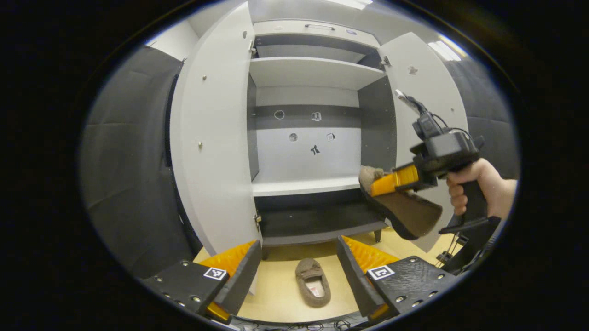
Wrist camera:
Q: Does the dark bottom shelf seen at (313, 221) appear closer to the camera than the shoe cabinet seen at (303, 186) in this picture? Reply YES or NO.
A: NO
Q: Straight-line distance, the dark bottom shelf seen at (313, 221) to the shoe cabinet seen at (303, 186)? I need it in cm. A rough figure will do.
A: About 22cm
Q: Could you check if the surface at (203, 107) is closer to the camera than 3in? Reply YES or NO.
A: NO
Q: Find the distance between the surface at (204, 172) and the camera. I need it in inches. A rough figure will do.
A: About 6in
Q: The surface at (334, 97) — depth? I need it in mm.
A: About 591mm
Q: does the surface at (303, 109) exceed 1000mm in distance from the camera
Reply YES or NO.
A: NO
